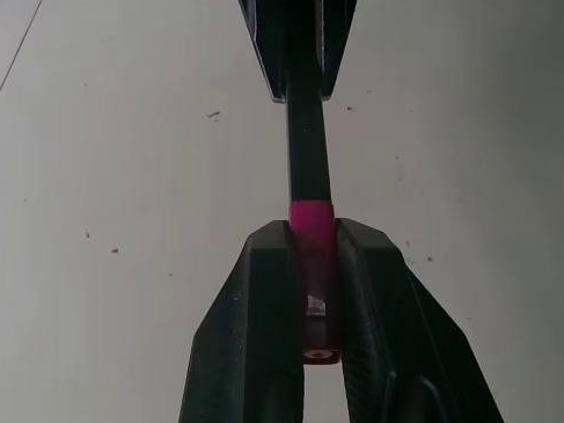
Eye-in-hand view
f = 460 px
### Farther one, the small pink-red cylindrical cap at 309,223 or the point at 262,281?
the small pink-red cylindrical cap at 309,223

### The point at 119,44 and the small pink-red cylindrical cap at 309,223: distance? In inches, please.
approx. 9.6 in

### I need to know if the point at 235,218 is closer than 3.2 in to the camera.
no

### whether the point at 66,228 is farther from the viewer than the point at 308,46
yes

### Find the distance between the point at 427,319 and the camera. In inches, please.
approx. 2.6 in

